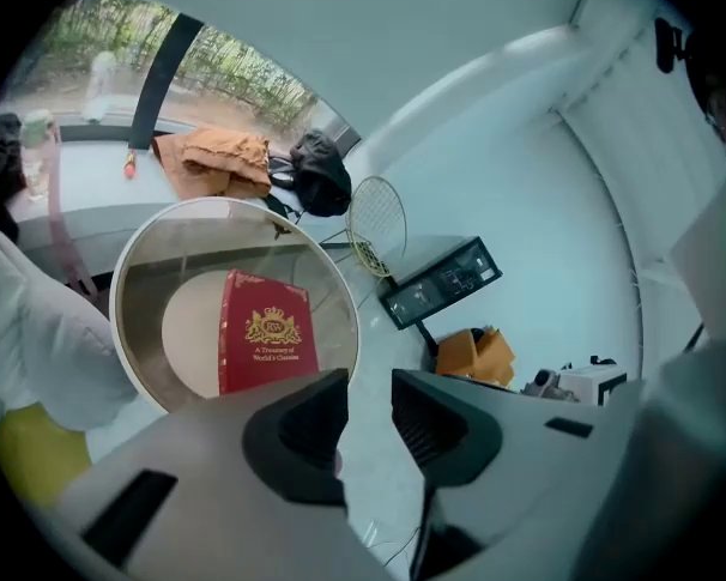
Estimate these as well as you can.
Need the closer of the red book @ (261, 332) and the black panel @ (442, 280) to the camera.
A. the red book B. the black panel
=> A
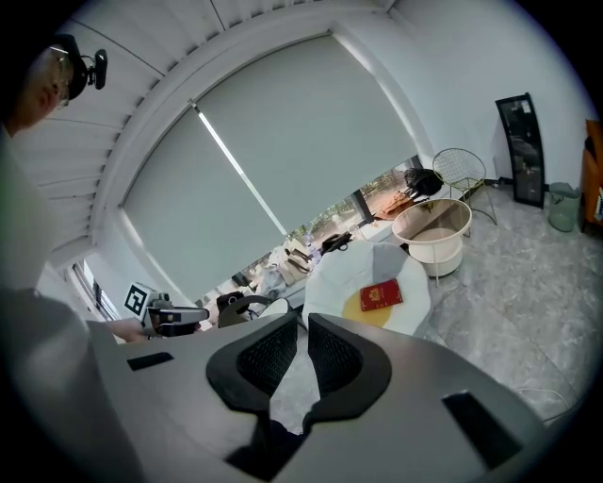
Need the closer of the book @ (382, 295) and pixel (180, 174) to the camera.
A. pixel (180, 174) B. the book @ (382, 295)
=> B
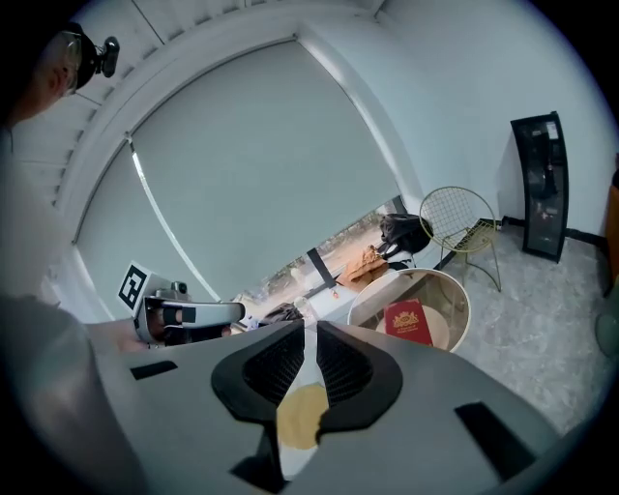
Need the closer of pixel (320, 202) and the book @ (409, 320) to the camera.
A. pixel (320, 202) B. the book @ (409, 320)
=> B
